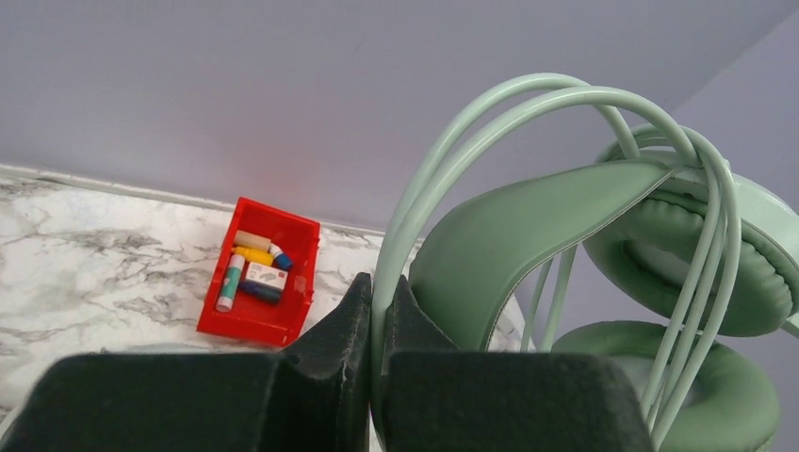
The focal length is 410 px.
> If air were blown at the mint-green headset from the outside inward toward the photo's middle, which way would the mint-green headset be pushed, right or left?
left
> If this photo were rotated a quarter turn anticlockwise, which part would the mint-green headset end up in, top or bottom?
top
